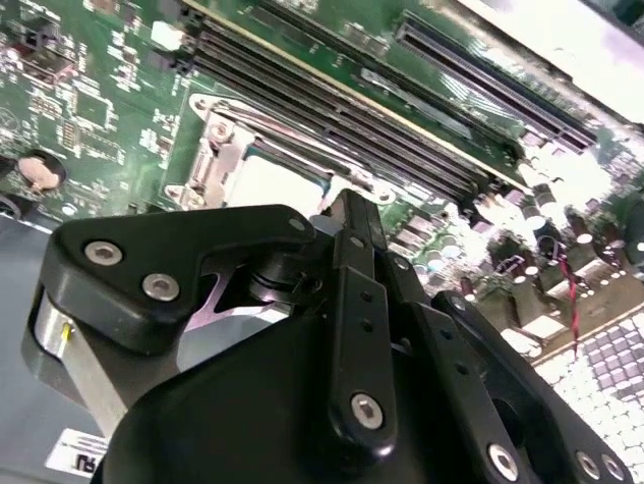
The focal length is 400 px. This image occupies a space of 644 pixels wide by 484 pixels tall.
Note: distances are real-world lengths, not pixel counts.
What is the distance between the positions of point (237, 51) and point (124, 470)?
147 mm

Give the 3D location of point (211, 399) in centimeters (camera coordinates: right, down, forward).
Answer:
(-1.7, 2.5, 6.3)

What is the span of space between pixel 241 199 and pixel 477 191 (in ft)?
0.369

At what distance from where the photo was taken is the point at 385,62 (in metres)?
0.156

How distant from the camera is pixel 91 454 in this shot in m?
0.182

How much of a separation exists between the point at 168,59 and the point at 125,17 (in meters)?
0.031

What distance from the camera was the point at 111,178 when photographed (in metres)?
0.214

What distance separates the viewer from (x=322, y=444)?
63 millimetres

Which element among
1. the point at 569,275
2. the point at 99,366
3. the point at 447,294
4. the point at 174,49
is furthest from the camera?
the point at 569,275

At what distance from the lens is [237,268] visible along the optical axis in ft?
0.364

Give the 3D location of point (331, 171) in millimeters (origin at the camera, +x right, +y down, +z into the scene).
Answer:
(4, -33, 189)

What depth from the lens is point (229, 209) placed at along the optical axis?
106mm

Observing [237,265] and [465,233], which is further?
[465,233]

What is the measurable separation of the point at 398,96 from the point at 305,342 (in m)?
0.100

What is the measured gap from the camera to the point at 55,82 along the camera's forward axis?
0.165 metres

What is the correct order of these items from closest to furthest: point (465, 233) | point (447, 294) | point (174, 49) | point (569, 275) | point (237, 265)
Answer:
point (237, 265)
point (447, 294)
point (174, 49)
point (569, 275)
point (465, 233)

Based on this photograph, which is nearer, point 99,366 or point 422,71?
point 99,366

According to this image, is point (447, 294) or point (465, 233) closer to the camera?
point (447, 294)

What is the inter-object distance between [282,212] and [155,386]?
0.207 ft

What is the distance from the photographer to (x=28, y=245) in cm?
22.8

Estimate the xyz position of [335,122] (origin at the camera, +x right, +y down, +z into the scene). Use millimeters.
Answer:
(6, -52, 175)

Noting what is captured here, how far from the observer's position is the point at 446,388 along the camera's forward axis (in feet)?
0.256

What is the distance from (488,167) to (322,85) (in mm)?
73
